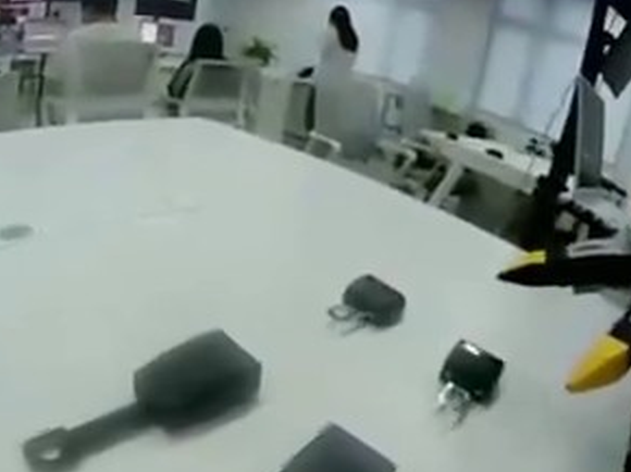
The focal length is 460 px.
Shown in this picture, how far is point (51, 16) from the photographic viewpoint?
117.13 inches

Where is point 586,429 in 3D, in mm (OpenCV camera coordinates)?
(256, 163, 343)

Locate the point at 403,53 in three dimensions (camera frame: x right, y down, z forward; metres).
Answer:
(1.010, -2.016, 4.752)

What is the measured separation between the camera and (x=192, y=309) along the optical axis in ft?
1.27

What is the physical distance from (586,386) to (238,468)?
23.6 centimetres

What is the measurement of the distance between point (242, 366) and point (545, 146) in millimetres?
3817

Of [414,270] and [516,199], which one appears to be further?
[516,199]

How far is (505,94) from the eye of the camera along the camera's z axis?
162.69 inches

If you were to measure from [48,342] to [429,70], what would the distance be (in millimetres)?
4898

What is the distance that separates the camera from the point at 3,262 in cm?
38.7

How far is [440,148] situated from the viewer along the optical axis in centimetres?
222.7

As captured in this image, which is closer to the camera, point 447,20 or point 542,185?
point 542,185

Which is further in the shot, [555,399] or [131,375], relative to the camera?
[555,399]

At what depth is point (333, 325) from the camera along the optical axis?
41.5cm

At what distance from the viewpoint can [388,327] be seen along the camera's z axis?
0.43 meters

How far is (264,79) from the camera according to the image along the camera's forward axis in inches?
165.80

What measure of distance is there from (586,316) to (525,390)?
289 millimetres

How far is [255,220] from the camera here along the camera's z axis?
2.040 ft

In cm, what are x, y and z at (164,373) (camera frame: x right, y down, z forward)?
(-9.4, 8.5, 26.8)

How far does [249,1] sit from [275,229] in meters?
6.54

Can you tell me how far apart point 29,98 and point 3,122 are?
10.44 inches

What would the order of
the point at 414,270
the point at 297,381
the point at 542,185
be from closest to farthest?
1. the point at 297,381
2. the point at 414,270
3. the point at 542,185

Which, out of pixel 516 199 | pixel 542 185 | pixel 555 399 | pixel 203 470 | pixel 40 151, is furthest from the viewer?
pixel 516 199
